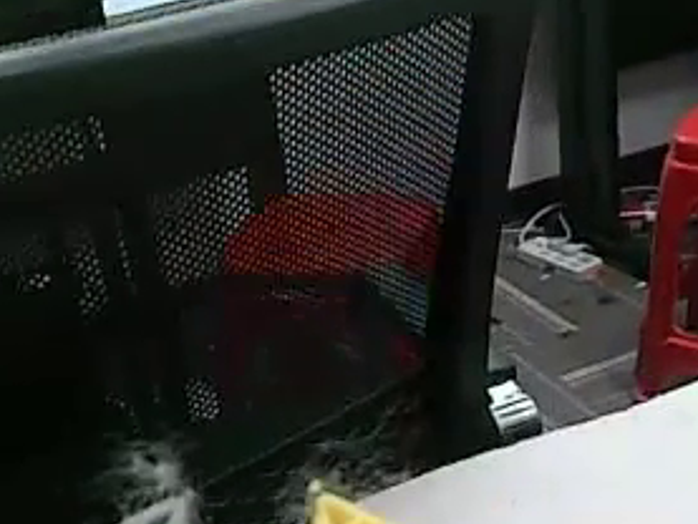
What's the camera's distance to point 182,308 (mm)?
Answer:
Approximately 542 mm.
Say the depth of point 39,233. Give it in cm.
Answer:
47.9 cm from the camera.
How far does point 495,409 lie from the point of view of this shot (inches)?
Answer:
The depth is 27.9 in.
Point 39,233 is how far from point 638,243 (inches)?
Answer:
They're about 85.9 in apart.
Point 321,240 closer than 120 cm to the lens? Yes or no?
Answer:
Yes.
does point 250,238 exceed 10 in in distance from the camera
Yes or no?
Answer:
Yes.
